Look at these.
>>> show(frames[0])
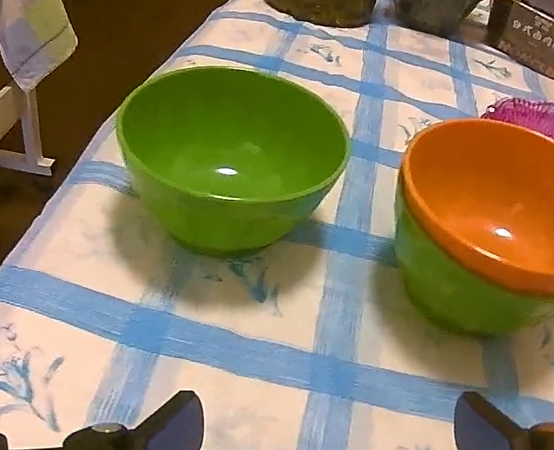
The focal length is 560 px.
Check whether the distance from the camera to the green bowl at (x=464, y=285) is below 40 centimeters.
Yes.

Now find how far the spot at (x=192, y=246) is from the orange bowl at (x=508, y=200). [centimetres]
~22.9 centimeters.

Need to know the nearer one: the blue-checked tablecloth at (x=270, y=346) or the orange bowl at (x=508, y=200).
The blue-checked tablecloth.

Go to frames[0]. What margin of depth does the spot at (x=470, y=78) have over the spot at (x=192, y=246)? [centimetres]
~28.7 centimeters.

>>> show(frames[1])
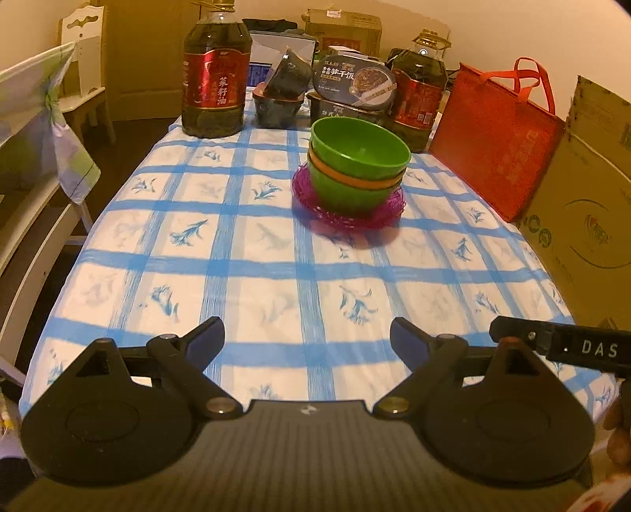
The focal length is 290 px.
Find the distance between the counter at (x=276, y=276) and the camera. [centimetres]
~36.7 centimeters.

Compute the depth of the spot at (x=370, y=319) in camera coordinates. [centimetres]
~34.1 centimeters.

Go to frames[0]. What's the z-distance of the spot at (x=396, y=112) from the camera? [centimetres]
~55.3 centimeters.

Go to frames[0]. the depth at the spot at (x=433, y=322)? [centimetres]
~35.7 centimeters.

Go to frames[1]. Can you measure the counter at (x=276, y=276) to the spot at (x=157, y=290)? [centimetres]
~15.1 centimeters.

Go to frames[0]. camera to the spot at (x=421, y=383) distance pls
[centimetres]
~32.3 centimeters.

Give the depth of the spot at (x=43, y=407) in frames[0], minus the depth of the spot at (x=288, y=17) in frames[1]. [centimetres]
-109.9 centimeters.

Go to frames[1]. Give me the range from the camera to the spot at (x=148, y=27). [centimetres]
~130.3 centimeters.

